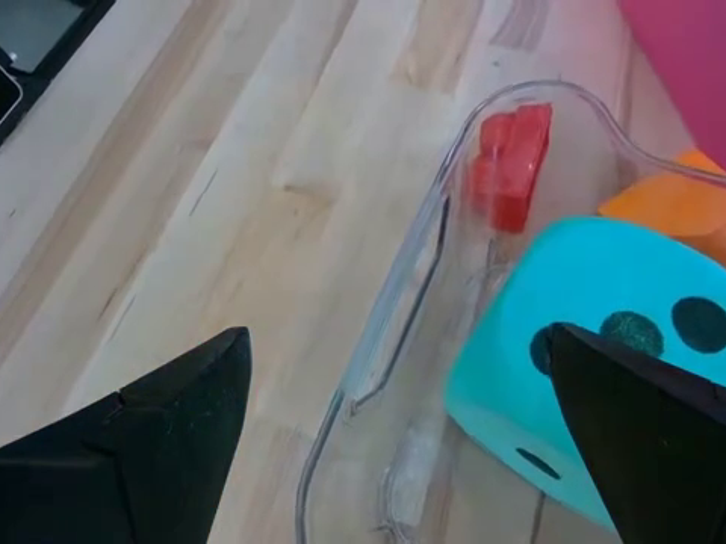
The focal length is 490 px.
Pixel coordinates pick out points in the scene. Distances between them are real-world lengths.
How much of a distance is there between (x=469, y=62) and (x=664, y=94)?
118mm

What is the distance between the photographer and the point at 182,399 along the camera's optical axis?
0.074m

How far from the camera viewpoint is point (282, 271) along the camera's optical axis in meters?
0.261

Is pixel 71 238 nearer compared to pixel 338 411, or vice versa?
pixel 338 411

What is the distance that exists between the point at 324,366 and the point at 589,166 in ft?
0.594

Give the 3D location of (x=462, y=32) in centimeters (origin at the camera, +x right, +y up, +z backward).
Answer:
(6.6, 16.0, -32.7)

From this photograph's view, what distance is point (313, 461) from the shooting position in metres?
0.218

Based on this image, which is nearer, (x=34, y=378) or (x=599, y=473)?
(x=599, y=473)

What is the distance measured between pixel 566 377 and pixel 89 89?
1.177ft

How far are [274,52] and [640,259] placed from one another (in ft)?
0.901

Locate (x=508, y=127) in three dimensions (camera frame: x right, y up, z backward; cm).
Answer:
(7.5, 7.4, -25.2)

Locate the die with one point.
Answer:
[610, 280]

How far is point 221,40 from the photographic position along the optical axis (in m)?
0.345

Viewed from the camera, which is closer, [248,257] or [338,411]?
[338,411]

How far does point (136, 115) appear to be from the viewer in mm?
320

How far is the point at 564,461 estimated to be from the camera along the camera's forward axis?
0.144 m

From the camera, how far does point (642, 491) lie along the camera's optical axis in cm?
7.8

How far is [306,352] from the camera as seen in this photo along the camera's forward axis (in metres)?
0.240
